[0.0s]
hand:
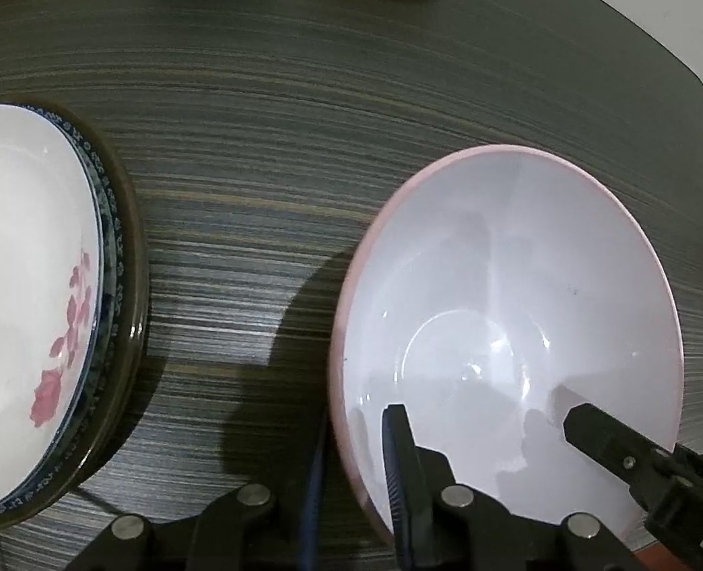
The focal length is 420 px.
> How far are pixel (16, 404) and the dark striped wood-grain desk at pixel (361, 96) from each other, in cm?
21
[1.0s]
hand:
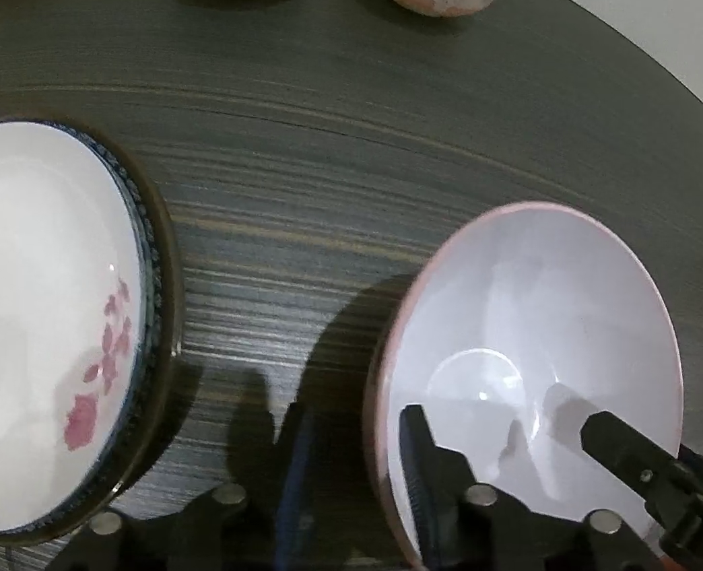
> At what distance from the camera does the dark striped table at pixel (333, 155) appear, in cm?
20
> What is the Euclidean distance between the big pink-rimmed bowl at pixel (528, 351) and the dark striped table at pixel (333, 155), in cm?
13
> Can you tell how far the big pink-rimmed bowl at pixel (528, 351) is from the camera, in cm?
17
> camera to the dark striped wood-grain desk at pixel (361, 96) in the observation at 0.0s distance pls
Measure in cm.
20
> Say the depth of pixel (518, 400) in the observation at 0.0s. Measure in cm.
18
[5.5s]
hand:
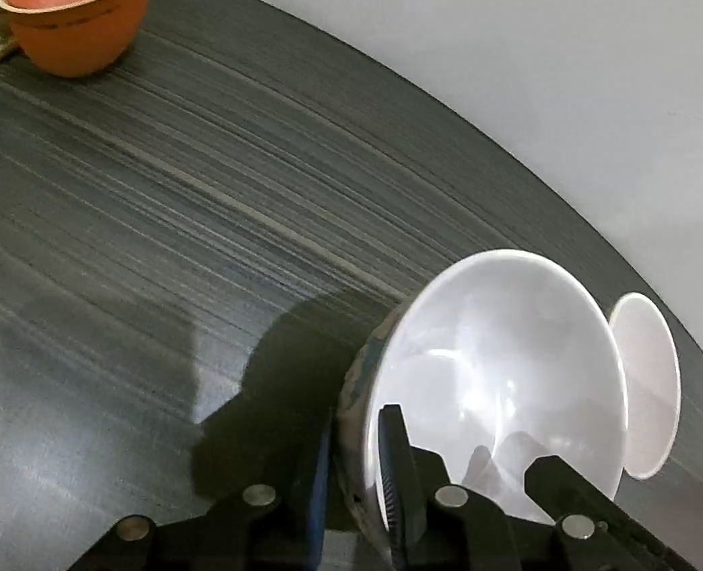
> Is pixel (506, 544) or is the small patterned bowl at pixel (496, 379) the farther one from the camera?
small patterned bowl at pixel (496, 379)
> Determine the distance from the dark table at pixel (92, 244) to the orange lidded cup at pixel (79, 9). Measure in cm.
9
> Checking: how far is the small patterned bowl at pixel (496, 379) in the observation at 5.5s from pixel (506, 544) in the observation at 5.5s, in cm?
12
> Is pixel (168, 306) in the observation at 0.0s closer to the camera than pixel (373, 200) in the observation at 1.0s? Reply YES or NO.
YES
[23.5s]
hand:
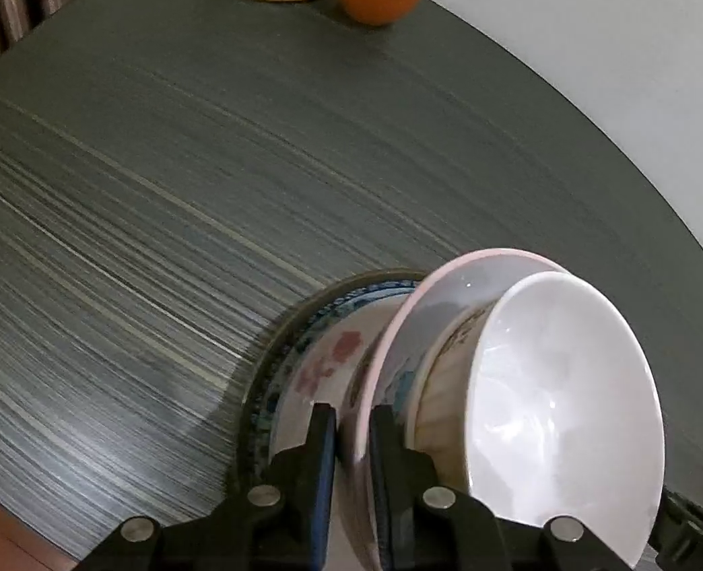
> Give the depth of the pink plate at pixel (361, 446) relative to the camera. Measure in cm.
10
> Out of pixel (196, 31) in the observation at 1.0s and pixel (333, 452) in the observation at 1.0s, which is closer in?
pixel (333, 452) in the observation at 1.0s
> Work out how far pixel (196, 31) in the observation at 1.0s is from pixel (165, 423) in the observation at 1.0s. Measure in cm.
21
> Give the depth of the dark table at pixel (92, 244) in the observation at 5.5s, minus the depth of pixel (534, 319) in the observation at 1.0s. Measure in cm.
-4
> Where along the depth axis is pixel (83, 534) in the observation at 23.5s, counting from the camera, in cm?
12
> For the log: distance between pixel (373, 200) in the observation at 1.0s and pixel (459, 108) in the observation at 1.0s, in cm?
9
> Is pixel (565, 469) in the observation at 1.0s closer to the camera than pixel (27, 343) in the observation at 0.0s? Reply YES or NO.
NO
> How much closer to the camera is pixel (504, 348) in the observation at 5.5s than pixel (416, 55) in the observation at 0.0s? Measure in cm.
6
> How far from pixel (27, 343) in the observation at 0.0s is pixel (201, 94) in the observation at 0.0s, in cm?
14
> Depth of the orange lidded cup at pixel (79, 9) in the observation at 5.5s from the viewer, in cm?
10
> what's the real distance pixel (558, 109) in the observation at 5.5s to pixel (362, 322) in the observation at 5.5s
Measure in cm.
16
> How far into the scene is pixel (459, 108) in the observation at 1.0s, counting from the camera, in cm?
23
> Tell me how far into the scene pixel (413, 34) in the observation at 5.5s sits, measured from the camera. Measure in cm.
18
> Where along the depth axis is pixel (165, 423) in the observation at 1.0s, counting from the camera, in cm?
15
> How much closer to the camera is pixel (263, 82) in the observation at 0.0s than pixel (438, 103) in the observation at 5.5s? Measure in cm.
4
